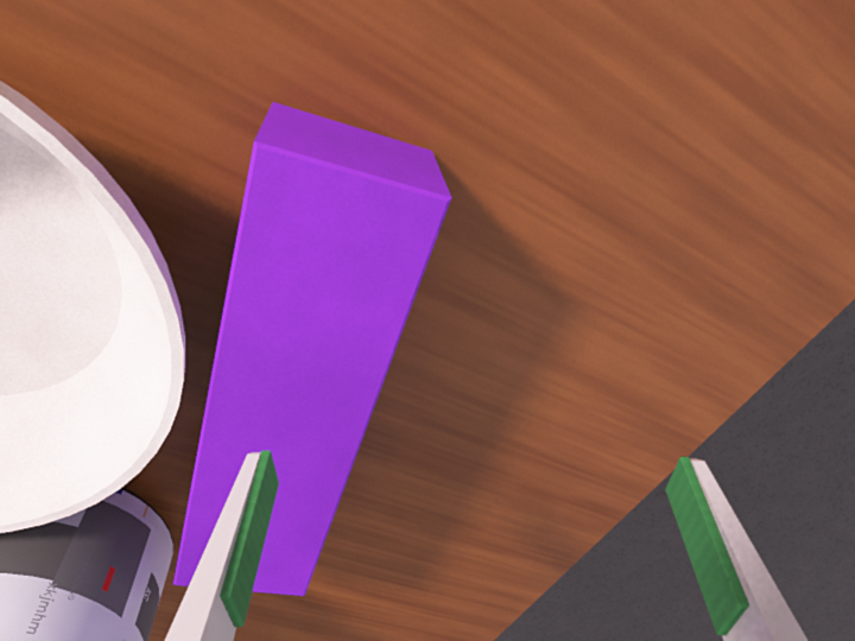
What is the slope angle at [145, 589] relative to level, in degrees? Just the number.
90

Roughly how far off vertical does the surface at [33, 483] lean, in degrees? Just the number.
26

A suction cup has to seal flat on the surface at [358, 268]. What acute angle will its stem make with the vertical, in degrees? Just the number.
0

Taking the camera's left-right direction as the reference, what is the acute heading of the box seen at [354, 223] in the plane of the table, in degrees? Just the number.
71

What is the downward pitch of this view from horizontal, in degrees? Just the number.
57

